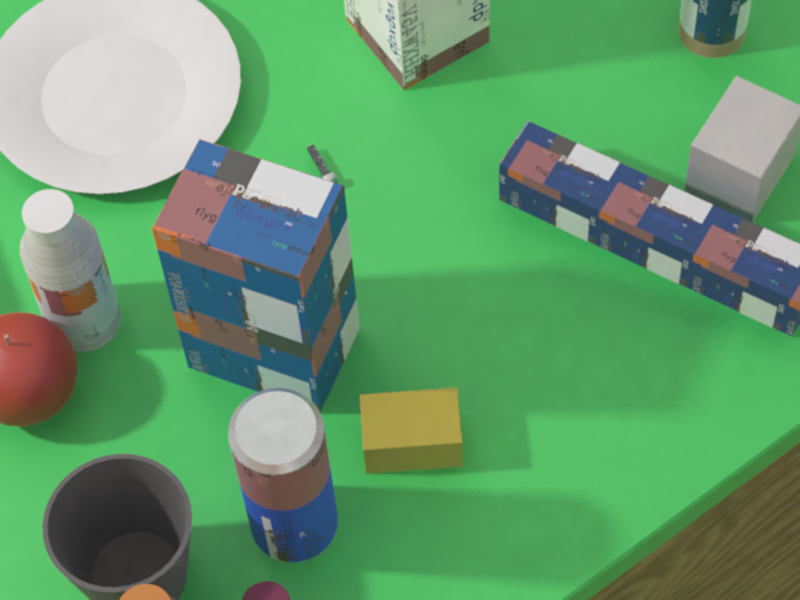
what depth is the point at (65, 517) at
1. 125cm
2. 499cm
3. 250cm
1. 125cm
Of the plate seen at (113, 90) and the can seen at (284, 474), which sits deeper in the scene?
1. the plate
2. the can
1. the plate
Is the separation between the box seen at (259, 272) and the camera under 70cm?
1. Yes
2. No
2. No
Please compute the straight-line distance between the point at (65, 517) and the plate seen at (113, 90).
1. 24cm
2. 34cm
2. 34cm
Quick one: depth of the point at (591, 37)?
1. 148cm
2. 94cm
1. 148cm
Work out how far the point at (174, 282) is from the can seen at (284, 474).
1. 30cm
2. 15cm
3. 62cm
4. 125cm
2. 15cm
